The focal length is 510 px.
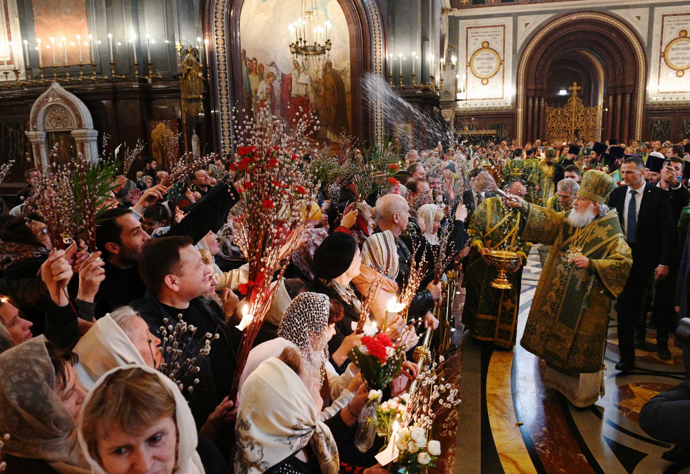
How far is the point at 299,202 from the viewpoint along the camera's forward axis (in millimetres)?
2102

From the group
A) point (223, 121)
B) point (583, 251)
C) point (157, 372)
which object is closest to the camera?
point (157, 372)

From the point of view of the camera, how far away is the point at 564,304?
4074mm

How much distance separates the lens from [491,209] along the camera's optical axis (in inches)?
197

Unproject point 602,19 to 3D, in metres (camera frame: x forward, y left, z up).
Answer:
(21.06, -10.64, 9.00)

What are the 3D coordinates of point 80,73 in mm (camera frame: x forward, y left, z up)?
(11102, 5779, 3562)

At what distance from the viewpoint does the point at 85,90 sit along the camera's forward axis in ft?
35.8

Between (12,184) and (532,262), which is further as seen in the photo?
(12,184)

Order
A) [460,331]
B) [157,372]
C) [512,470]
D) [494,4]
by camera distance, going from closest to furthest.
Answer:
1. [157,372]
2. [512,470]
3. [460,331]
4. [494,4]

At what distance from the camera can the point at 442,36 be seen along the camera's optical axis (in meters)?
19.5

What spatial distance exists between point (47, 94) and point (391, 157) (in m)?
8.31

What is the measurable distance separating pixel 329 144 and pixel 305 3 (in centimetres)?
351

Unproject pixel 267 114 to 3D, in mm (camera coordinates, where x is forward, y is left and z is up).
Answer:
(2361, 358, 569)

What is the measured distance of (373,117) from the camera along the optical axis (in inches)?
514

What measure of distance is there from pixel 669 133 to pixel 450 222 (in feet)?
66.6

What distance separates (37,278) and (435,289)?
240 cm

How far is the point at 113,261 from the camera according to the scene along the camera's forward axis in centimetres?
266

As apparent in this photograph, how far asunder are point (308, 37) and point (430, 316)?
10.8 m

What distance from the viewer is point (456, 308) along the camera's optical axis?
6633 mm

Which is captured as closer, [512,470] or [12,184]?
[512,470]

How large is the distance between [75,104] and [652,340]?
11.0 metres

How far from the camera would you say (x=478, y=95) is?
22438 millimetres

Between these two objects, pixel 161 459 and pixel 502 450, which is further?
pixel 502 450
